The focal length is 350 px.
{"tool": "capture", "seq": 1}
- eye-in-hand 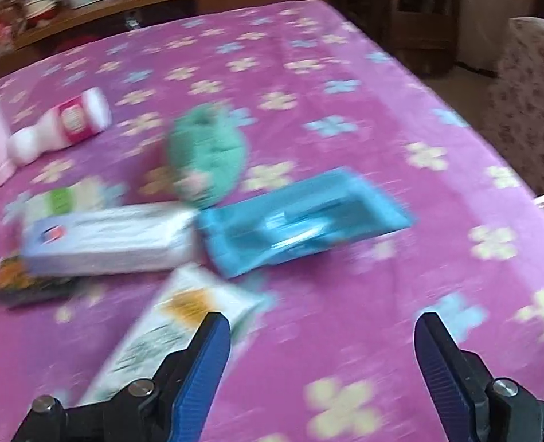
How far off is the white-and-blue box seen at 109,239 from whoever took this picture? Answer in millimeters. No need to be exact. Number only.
212
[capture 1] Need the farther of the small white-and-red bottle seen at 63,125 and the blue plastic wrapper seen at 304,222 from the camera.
small white-and-red bottle
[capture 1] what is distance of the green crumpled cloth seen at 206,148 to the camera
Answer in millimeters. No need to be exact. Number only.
247
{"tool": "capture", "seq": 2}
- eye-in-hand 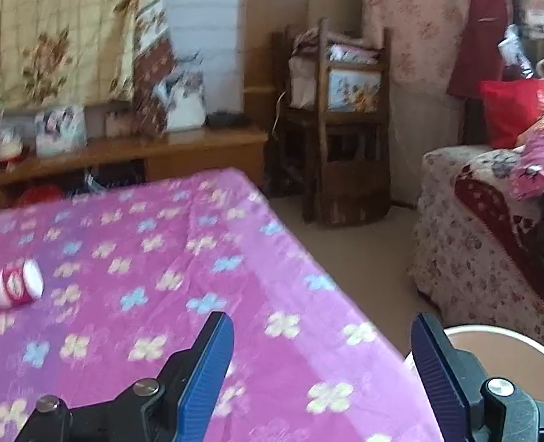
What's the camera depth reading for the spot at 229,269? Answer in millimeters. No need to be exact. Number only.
470
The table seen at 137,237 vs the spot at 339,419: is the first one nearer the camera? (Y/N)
N.
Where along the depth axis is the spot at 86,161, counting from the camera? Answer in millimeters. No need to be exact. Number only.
1313
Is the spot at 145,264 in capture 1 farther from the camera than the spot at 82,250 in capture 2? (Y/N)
N.
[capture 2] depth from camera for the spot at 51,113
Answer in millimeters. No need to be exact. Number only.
1335
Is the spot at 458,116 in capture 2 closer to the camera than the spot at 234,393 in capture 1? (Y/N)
N.
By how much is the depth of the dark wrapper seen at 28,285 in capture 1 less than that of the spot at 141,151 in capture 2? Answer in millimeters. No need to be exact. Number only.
1184
